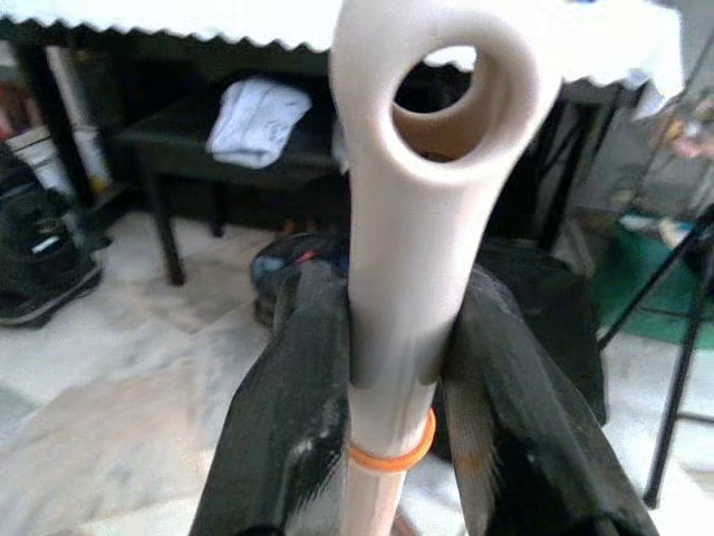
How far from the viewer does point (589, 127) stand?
935mm

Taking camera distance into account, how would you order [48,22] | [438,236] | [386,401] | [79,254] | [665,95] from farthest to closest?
[79,254]
[48,22]
[665,95]
[386,401]
[438,236]

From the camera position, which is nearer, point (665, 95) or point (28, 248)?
point (665, 95)

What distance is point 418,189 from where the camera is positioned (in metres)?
0.061

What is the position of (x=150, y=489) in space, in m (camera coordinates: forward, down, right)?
(0.822, 0.401, -0.382)

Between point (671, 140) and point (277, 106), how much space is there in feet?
3.224

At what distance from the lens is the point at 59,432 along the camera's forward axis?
889 millimetres

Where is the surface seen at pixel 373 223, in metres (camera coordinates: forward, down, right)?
(0.068, -0.006, 0.002)

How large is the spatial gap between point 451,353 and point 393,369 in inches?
0.45

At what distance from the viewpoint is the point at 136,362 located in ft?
3.359

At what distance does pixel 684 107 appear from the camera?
120.7 cm

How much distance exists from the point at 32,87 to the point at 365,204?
1380 millimetres

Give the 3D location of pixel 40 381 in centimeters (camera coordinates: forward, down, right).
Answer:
(96.8, 24.3, -68.3)

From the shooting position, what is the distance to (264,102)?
935 mm

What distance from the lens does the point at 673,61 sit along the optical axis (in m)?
0.769

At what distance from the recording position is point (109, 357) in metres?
1.030

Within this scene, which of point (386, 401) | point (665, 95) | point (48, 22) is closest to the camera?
point (386, 401)

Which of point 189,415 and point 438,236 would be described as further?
point 189,415

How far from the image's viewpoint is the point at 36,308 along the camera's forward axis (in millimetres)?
1049

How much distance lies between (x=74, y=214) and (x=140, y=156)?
0.260 metres

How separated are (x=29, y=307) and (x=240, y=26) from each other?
2.576 feet

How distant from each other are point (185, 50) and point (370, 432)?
987 millimetres
